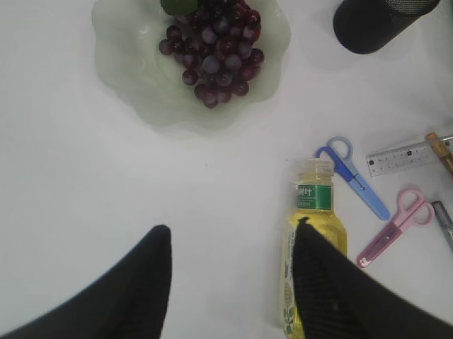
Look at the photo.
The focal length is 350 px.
how far left right up down to get on the grape at [211, 65]
[A] left: 2.1 cm, down: 3.2 cm
[B] right: 2.1 cm, up: 3.2 cm
[C] left: 2.1 cm, up: 3.2 cm
[D] right: 2.1 cm, down: 3.2 cm
C
What does the arm have to do, in the gripper's frame, to bring its fingertips to the pale wavy plate at [129, 26]?
[A] left: 12.0 cm, up: 6.9 cm, forward: 34.6 cm
[B] right: 12.0 cm, up: 6.9 cm, forward: 34.6 cm
[C] left: 12.0 cm, down: 6.9 cm, forward: 34.6 cm
[D] right: 12.0 cm, down: 6.9 cm, forward: 34.6 cm
A
Along the direction of approach, how far does the bottle at [315, 186] lie ahead of the tips?
[A] 16.1 cm
[B] 25.6 cm
[C] 40.6 cm
B
How far away along the pointing direction is the grape at [211, 65] from the gripper fingertips?
[A] 60.8 cm
[B] 41.5 cm
[C] 89.1 cm
[D] 28.3 cm
D
Give the lateral move that would center the gripper on the bottle at [315, 186].
[A] left: 9.6 cm
[B] right: 9.6 cm
B
